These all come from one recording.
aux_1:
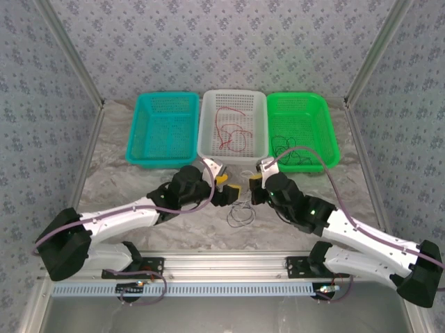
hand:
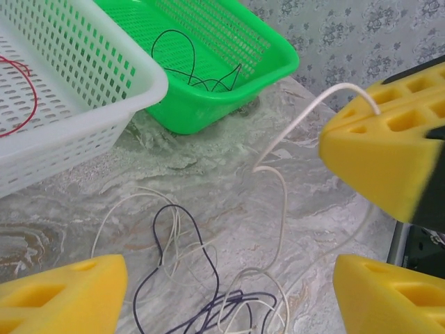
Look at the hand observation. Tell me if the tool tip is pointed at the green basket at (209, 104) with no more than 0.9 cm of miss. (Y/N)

N.

